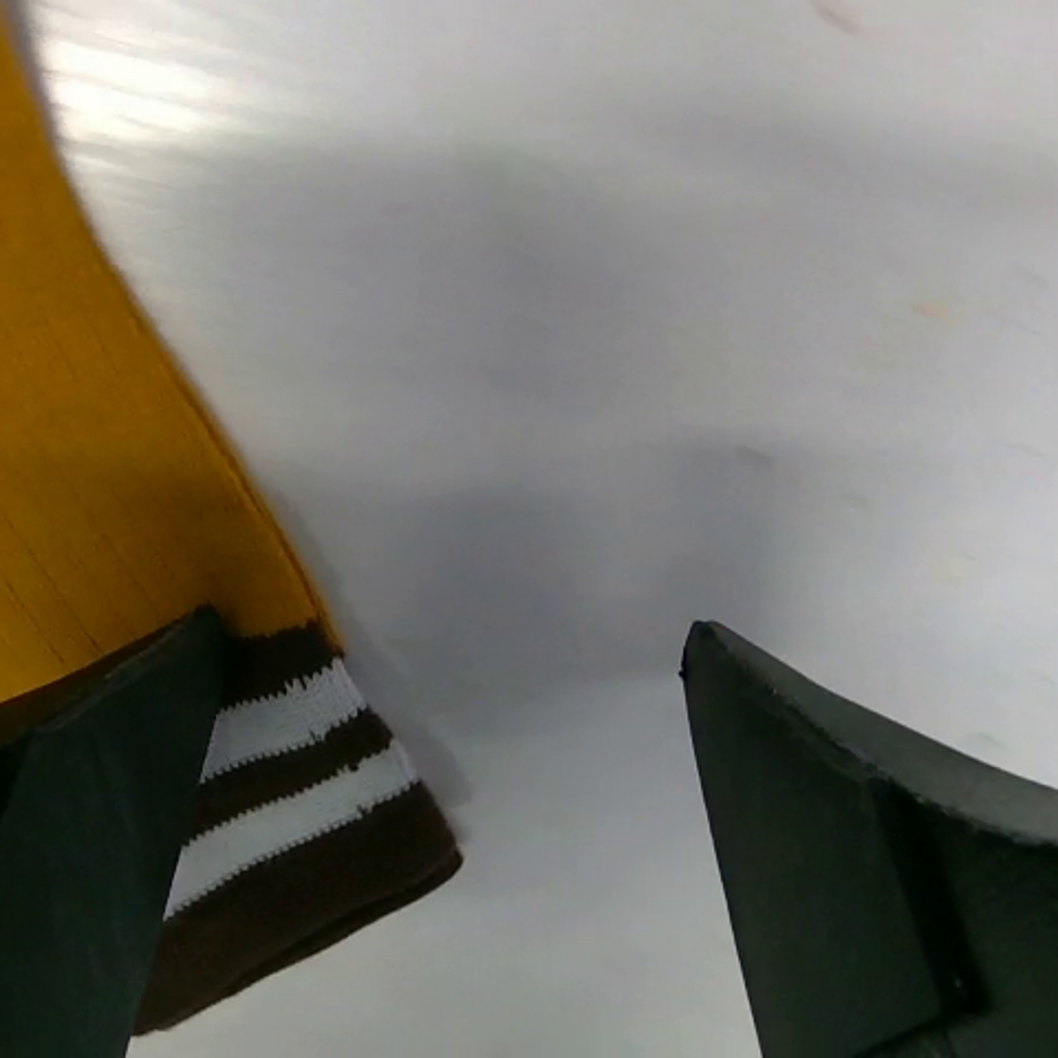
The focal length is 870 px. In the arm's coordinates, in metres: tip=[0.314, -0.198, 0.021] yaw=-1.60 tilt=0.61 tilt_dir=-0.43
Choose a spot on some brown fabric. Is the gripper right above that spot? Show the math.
Brown fabric: at (316, 893)
Going straight down, the gripper lands at: (435, 606)
Error right in the image ≈ -0.025 m
Error up in the image ≈ -0.057 m
Image right, in the arm's axes = (cos(yaw), sin(yaw)) = (cos(-1.60), sin(-1.60)) = (-0.029, -1.000)
Image up, in the arm's axes = (-sin(yaw), cos(yaw)) = (1.000, -0.029)
Move = error right × image right + error up × image up = -0.025 × (-0.029, -1.000) + (-0.057) × (1.000, -0.029) = (-0.056, 0.027) m
New position = tip + move = (0.314, -0.198) + (-0.056, 0.027) = (0.258, -0.171) m
Length of the move = √((-0.056)² + 0.027²) = 0.062 m
Lined up (within 0.02 m)? 0.062 ≥ 0.02, so no
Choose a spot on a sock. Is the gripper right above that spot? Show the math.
Sock: at (16, 494)
Going straight down, the gripper lands at: (435, 606)
Error right in the image ≈ -0.068 m
Error up in the image ≈ 0.026 m
Image right, in the arm's axes = (cos(yaw), sin(yaw)) = (cos(-1.60), sin(-1.60)) = (-0.029, -1.000)
Image up, in the arm's axes = (-sin(yaw), cos(yaw)) = (1.000, -0.029)
Move = error right × image right + error up × image up = -0.068 × (-0.029, -1.000) + 0.026 × (1.000, -0.029) = (0.028, 0.067) m
New position = tip + move = (0.314, -0.198) + (0.028, 0.067) = (0.342, -0.131) m
Length of the move = √(0.028² + 0.067²) = 0.073 m
Lined up (within 0.02 m)? 0.073 ≥ 0.02, so no
